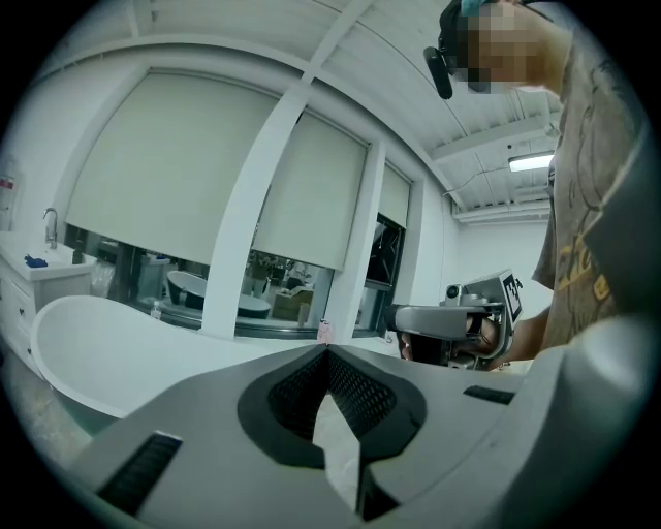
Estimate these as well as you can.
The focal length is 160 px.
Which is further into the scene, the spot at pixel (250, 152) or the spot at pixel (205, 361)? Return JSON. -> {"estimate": "spot at pixel (250, 152)"}
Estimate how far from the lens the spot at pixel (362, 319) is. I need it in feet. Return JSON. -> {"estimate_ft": 6.1}
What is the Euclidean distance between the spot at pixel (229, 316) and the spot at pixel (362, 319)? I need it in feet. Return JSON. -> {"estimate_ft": 4.9}
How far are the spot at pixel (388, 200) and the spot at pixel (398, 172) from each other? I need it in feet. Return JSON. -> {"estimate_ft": 1.6}
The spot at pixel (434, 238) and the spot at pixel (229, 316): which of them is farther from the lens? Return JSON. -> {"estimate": "spot at pixel (434, 238)"}
